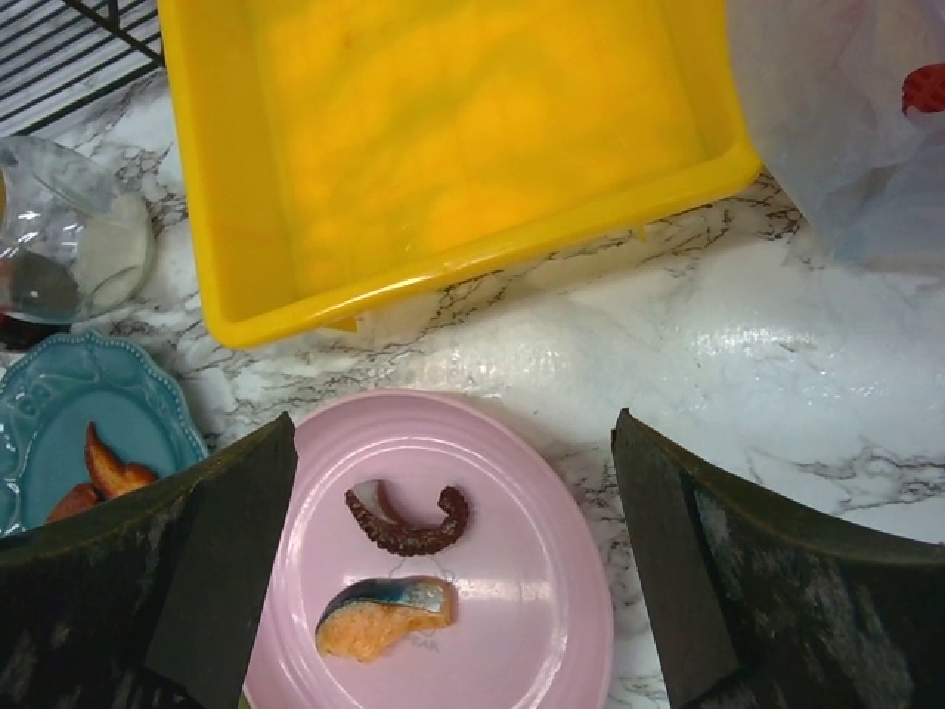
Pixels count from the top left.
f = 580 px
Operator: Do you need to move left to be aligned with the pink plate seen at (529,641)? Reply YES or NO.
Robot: NO
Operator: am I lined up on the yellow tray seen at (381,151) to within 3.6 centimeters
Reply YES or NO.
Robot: NO
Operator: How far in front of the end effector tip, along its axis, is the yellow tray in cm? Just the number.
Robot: 20.6
